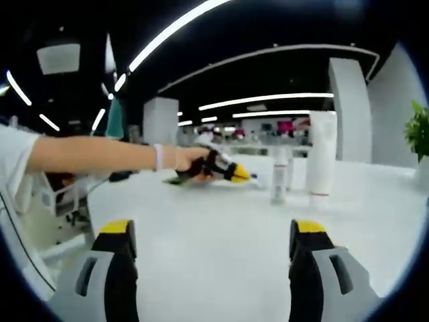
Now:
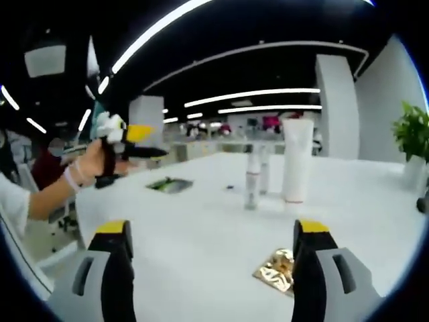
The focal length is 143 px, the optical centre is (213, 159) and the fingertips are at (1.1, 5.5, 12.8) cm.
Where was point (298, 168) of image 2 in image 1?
[324, 161]
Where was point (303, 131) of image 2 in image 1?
[329, 121]
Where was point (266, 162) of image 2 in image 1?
[290, 158]
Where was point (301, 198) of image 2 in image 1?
[327, 192]
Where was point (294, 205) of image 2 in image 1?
[320, 199]
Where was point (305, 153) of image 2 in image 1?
[331, 146]
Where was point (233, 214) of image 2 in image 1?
[255, 209]
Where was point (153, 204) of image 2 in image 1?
[169, 200]
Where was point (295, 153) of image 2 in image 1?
[321, 146]
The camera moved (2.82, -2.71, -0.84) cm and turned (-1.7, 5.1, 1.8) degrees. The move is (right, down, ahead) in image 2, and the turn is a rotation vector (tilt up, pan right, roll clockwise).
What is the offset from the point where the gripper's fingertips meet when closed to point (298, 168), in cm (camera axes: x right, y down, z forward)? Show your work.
Match in image 1: (324, 161)
Lens distortion: too large to triangulate
Depth ≈ 22.2 cm
Right of the camera ≈ 15.2 cm
Down from the camera ≈ 1.4 cm
From the fingertips = (right, down, depth) − fingertips = (15.2, 1.4, 22.2) − (1.1, 5.5, 12.8) = (14.1, -4.1, 9.4) cm
Between the fingers? no
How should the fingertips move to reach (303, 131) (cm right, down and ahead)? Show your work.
Match in image 1: (329, 121)
Lens distortion: too large to triangulate
Depth ≈ 20.9 cm
Right of the camera ≈ 15.7 cm
Down from the camera ≈ -4.9 cm
From the fingertips = (right, down, depth) − fingertips = (15.7, -4.9, 20.9) − (1.1, 5.5, 12.8) = (14.6, -10.4, 8.1) cm
Between the fingers? no
